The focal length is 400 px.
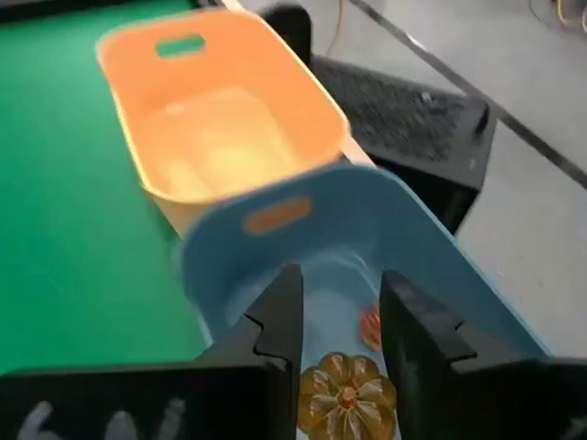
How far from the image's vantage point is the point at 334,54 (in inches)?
71.41

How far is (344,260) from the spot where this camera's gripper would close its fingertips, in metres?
0.097

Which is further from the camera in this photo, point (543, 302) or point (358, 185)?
point (543, 302)

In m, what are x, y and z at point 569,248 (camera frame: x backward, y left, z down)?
(-1.215, -0.871, 0.091)

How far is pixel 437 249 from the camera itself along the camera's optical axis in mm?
164

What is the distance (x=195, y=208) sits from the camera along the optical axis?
0.175 metres

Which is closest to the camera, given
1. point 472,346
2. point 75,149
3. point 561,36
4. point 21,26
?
point 472,346

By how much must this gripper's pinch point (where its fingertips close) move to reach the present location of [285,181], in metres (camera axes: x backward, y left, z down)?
(-0.068, 0.017, -0.036)

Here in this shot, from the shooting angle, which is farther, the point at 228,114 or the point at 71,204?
the point at 228,114

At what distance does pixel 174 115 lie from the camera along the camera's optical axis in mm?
281

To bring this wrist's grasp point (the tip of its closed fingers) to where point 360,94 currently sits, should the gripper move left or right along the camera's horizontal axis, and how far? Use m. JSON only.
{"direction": "right", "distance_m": 0.116}

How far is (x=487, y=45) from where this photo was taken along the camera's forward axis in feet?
6.288

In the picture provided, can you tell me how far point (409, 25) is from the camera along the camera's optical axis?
6.561 ft

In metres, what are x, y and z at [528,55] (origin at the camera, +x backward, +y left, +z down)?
(-1.879, -1.145, -0.800)

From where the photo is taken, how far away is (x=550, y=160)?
1.455 meters

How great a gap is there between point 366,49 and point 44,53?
1.743m

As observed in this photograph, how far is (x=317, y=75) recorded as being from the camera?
802mm

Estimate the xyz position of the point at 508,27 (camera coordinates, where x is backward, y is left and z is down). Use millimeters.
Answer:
(-2024, -1123, -1008)

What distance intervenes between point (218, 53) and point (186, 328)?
19.1cm

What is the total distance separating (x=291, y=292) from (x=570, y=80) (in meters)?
2.211

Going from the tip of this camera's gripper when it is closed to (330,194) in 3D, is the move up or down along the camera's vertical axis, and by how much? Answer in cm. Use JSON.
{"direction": "up", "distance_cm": 3.1}

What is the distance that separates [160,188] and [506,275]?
116.9 cm

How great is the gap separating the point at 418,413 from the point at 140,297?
0.166 m

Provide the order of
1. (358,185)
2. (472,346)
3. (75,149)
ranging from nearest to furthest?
(472,346), (358,185), (75,149)

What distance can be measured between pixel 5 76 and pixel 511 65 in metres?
2.060

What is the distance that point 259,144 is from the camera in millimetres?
267
